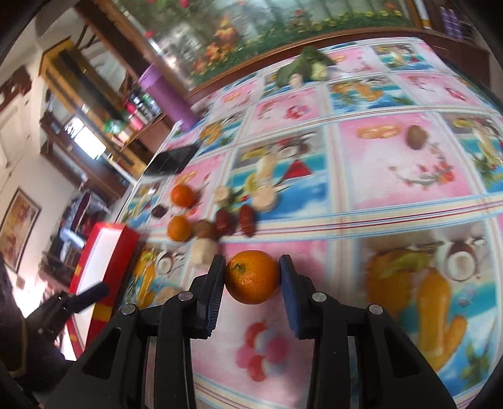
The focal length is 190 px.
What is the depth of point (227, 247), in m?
0.18
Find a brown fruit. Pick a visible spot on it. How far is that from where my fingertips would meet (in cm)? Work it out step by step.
Where the fingertips would meet: pixel (251, 263), depth ~ 12.9 cm
Brown fruit: pixel (247, 219), depth ~ 17.4 cm
Forward = object depth - fingertip depth = 17.4 - 12.9 = 4.5 cm
Right of the fingertips ~ -0.4 cm
Down from the fingertips ~ -2.8 cm
Distance = sqrt(forward**2 + right**2 + down**2) = sqrt(4.5**2 + (-0.4)**2 + (-2.8)**2) = 5.3 cm
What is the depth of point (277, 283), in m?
0.11
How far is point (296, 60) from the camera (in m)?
0.32
